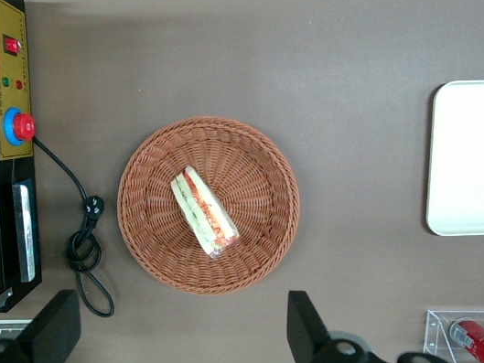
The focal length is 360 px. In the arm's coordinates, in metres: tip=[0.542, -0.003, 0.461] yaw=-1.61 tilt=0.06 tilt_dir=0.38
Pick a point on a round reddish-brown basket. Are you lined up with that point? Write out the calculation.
Round reddish-brown basket: pixel (270, 173)
Going straight down, the gripper lands at: (209, 186)
Offset right in the picture: about 0.099 m
Offset up in the picture: about 0.016 m
Picture right, in the arm's axes = (cos(yaw), sin(yaw)) = (cos(-1.61), sin(-1.61)) = (-0.039, -0.999)
Picture up, in the arm's axes = (-sin(yaw), cos(yaw)) = (0.999, -0.039)
Move = offset right * picture right + offset up * picture up = 0.099 * (-0.039, -0.999) + 0.016 * (0.999, -0.039) = (0.012, -0.100) m
Goal = tip + move = (0.542, -0.003) + (0.012, -0.100) = (0.554, -0.103) m
Length of the move = sqrt(0.012^2 + (-0.100)^2) = 0.101 m
Lined up (within 0.02 m)? 0.101 >= 0.02, so no
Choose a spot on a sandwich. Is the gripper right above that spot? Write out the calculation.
Sandwich: pixel (204, 213)
Going straight down, the gripper lands at: (209, 186)
Offset right in the picture: about -0.008 m
Offset up in the picture: about -0.036 m
Picture right, in the arm's axes = (cos(yaw), sin(yaw)) = (cos(-1.61), sin(-1.61)) = (-0.039, -0.999)
Picture up, in the arm's axes = (-sin(yaw), cos(yaw)) = (0.999, -0.039)
Move = offset right * picture right + offset up * picture up = -0.008 * (-0.039, -0.999) + (-0.036) * (0.999, -0.039) = (-0.036, 0.009) m
Goal = tip + move = (0.542, -0.003) + (-0.036, 0.009) = (0.506, 0.006) m
Length of the move = sqrt((-0.036)^2 + 0.009^2) = 0.037 m
Lined up (within 0.02 m)? 0.037 >= 0.02, so no
